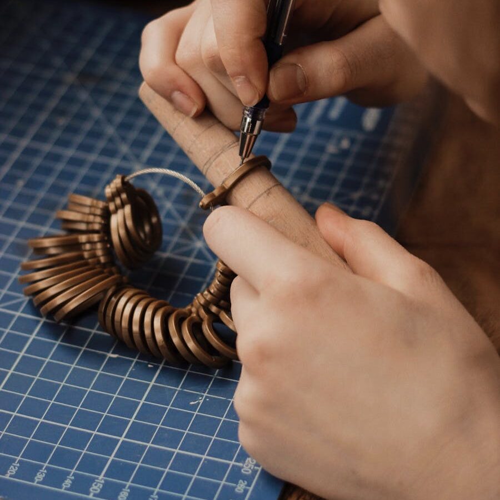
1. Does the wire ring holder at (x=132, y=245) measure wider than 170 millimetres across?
No
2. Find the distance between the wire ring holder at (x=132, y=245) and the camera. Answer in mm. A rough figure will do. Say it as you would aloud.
Four hundred forty-eight millimetres
